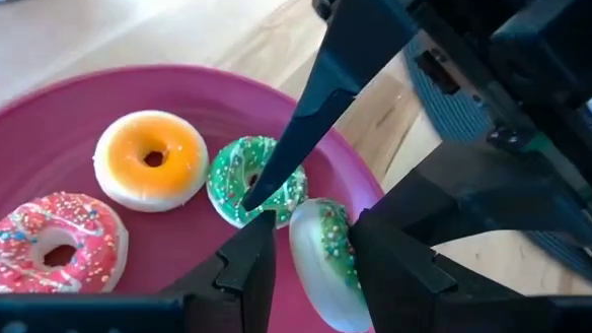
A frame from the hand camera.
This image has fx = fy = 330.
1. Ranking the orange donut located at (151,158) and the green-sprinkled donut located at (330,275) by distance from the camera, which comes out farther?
The farther one is the orange donut.
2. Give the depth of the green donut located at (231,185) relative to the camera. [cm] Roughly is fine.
Roughly 15cm from the viewpoint.
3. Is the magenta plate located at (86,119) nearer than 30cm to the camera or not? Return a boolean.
True
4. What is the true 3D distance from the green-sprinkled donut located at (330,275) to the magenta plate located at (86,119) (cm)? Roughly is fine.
14cm or so.
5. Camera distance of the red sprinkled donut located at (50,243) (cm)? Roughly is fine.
About 12cm from the camera.
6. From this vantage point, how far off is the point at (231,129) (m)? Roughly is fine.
The camera is 0.18m from the point at (231,129).
